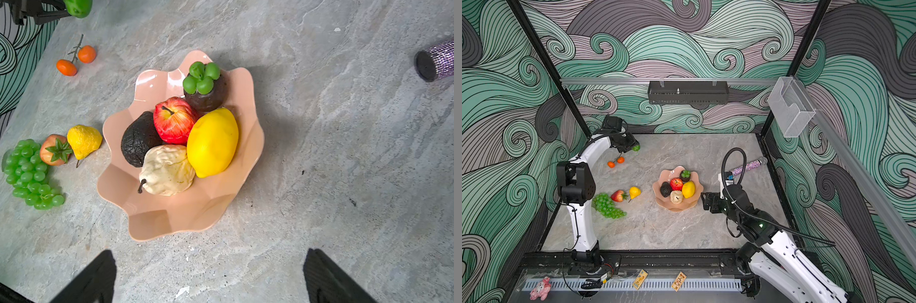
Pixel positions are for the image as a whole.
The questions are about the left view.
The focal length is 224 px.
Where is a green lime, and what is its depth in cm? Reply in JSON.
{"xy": [78, 3], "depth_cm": 40.7}
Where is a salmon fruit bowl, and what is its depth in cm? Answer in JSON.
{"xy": [174, 224], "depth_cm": 27.3}
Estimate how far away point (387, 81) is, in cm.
28.4
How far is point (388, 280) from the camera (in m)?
0.217
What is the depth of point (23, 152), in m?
0.450
